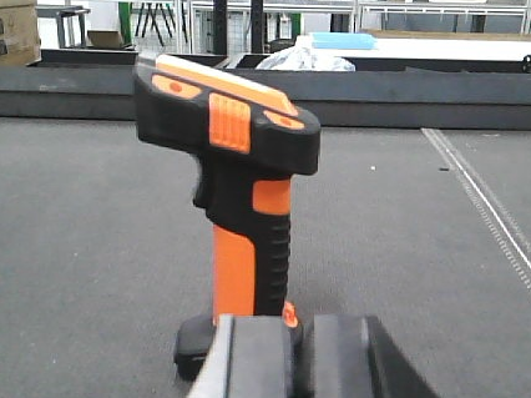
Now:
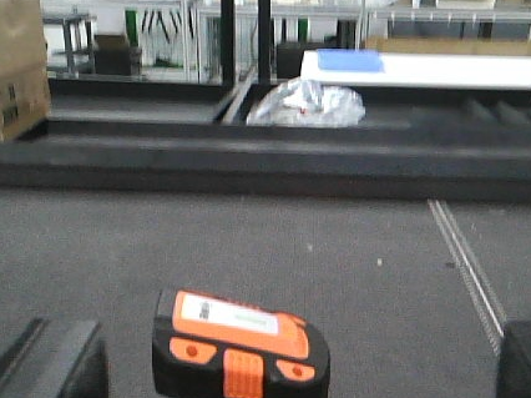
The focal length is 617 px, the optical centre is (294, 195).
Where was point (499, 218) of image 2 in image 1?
[493, 139]
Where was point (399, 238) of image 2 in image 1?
[392, 152]
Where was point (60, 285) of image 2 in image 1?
[46, 181]
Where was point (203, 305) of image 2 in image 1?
[189, 69]
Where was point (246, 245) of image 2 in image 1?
hidden
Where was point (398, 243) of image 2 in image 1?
[391, 155]
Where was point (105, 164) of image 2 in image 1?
[94, 89]
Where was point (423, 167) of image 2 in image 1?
[416, 92]
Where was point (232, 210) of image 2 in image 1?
hidden
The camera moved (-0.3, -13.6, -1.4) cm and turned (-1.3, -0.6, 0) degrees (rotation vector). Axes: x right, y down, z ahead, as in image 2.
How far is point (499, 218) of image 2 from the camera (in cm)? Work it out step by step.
Same point in image 1: (493, 139)
Lens distortion: small
Corrected for the turn = (493, 139) rotated by (1.3, 0.6, 0) degrees = (501, 125)
Disparity in y = 125 - 218 = -93 px
Pixels from centre = 125 - 195 = -70 px
Depth = (focal length · move down - pixels from centre · move ahead) / disparity = (617 · (-13.6) - (-70) · (-1.4)) / (-93) = (-8391.2 - 98) / (-93) = -8489.2 / (-93) = 91.3 cm
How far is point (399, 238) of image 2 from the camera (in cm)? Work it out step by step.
Same point in image 1: (392, 152)
Lens distortion: small
Corrected for the turn = (392, 152) rotated by (1.3, 0.6, 0) degrees = (399, 138)
Disparity in y = 138 - 238 = -100 px
Pixels from centre = 138 - 195 = -57 px
Depth = (focal length · move down - pixels from centre · move ahead) / disparity = (617 · (-13.6) - (-57) · (-1.4)) / (-100) = (-8391.2 - 79.8) / (-100) = -8471 / (-100) = 84.7 cm
